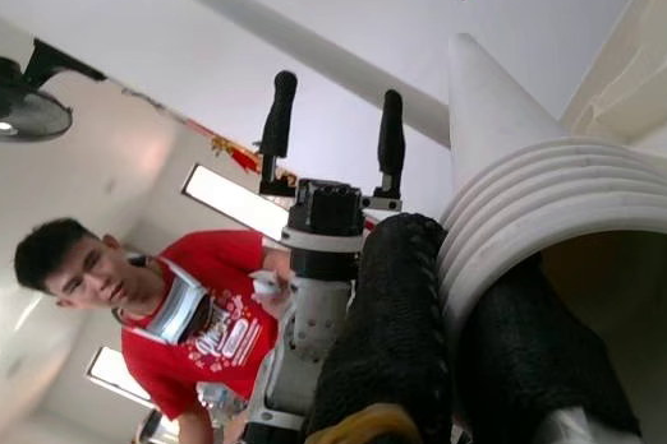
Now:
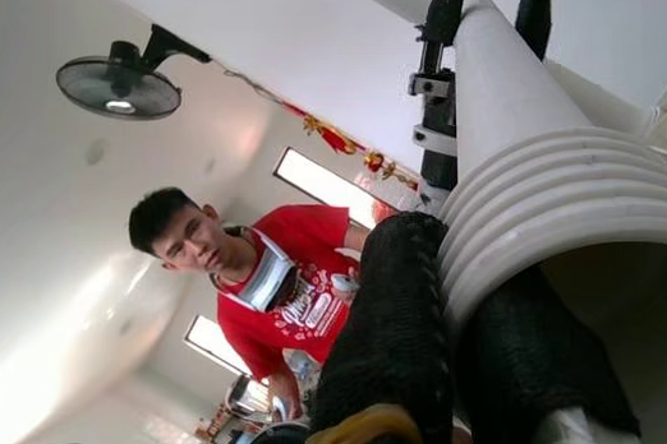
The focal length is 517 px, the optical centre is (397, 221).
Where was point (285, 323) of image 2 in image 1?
[199, 354]
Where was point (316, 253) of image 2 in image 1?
[230, 278]
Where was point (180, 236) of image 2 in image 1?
[78, 270]
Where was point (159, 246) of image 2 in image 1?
[53, 283]
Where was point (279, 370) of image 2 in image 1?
[192, 407]
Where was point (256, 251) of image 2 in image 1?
[164, 281]
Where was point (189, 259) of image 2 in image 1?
[89, 294]
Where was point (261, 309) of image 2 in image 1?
[172, 341]
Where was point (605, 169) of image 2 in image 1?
on the gripper
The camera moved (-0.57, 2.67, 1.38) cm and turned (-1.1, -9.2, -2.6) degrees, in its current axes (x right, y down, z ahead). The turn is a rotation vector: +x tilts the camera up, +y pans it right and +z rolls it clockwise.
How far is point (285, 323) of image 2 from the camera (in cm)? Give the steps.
Match in image 1: (199, 354)
Lens distortion: small
With the camera's turn undone = (199, 354) rotated by (1.1, 9.2, 2.6) degrees = (285, 331)
Shift in y = 331 − 323 = 8 px, too small to triangulate
Estimated depth ≈ 145.6 cm
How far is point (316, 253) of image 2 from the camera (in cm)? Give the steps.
Match in image 1: (230, 278)
Lens distortion: small
With the camera's turn undone = (230, 278) rotated by (1.1, 9.2, 2.6) degrees = (316, 261)
Shift in y = 261 − 253 = 8 px, too small to triangulate
Estimated depth ≈ 145.3 cm
